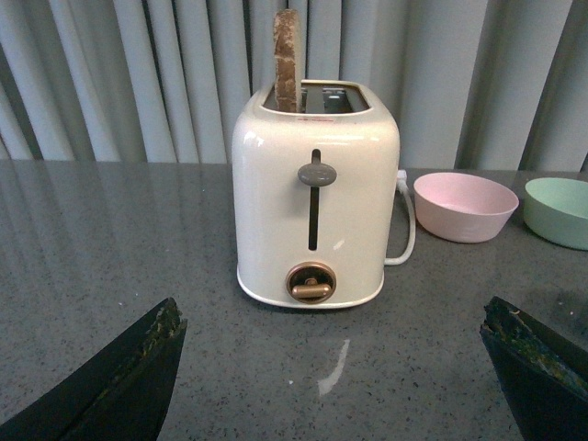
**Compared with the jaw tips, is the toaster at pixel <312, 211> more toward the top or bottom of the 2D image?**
Top

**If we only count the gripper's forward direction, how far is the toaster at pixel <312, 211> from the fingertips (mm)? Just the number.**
148

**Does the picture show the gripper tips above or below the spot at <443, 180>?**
Below

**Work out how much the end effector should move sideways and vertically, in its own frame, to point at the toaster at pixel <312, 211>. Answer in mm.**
4 right, then 49 down

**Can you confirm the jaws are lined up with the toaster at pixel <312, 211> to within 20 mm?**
No

